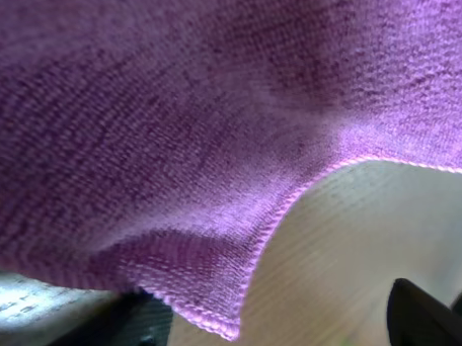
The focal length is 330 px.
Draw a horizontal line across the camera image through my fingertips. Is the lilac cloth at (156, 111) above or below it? Above
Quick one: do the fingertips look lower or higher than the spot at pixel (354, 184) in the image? Lower
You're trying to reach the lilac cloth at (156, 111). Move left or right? Left
